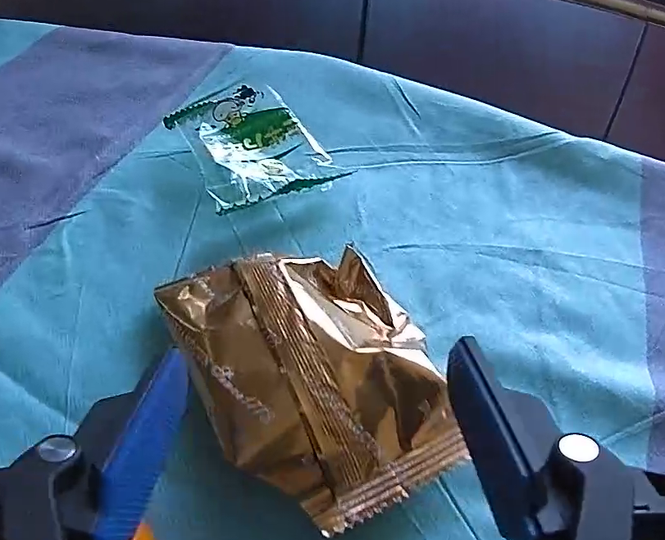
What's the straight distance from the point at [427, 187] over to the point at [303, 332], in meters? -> Just about 0.117m.
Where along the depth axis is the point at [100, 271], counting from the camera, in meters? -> 0.183m from the camera.
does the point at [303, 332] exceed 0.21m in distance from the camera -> No.
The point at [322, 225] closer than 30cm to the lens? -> Yes.
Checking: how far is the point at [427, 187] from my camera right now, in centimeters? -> Somewhere near 22.7cm.
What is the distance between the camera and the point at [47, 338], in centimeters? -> About 16.1cm from the camera.
